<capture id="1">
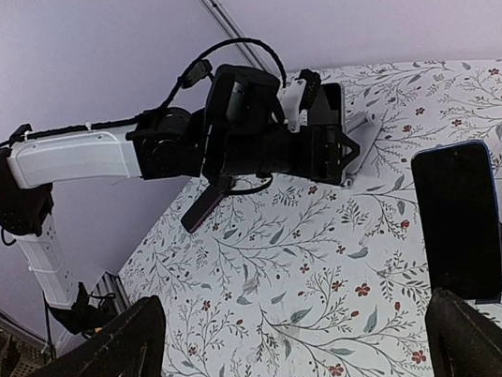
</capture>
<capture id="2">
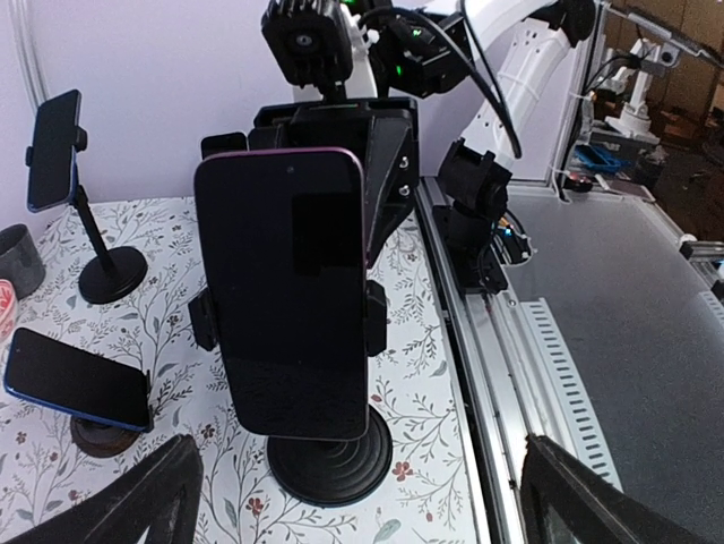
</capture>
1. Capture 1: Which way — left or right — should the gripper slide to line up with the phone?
Right
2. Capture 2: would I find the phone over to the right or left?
Left
